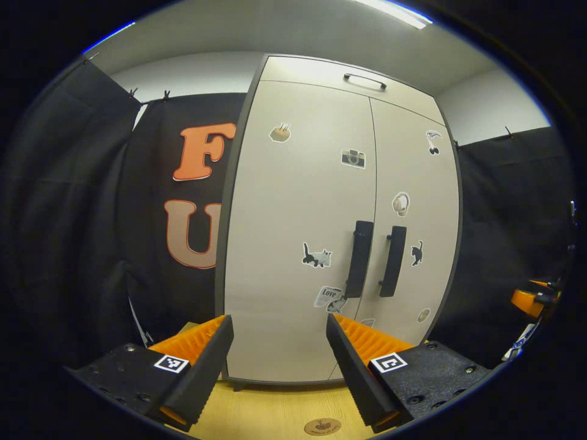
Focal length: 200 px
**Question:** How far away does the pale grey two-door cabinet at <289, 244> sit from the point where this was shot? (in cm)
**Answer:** 32.3 cm

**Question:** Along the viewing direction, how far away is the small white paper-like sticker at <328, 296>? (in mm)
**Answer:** 326 mm

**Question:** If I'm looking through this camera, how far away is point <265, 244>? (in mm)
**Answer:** 319 mm

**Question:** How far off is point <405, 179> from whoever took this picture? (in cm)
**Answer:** 35.3 cm

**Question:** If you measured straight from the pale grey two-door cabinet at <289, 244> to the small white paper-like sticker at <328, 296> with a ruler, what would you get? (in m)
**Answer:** 0.131 m

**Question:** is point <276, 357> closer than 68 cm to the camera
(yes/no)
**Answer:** yes

